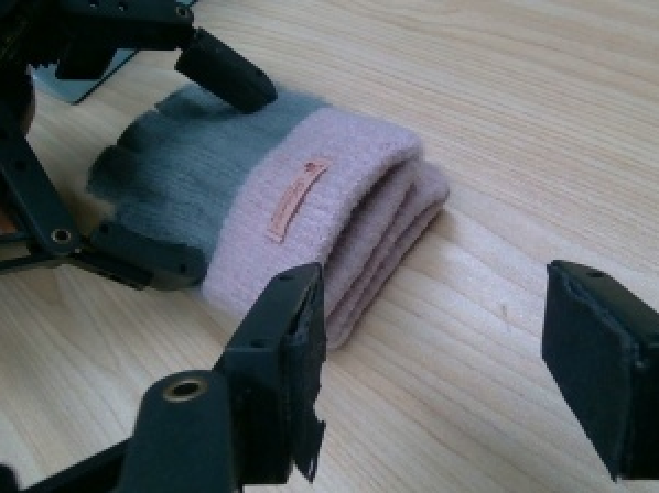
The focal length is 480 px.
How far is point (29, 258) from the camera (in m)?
0.142
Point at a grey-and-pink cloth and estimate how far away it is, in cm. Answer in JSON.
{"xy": [296, 183], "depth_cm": 15.5}
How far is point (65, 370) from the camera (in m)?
0.184
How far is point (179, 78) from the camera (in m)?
0.270
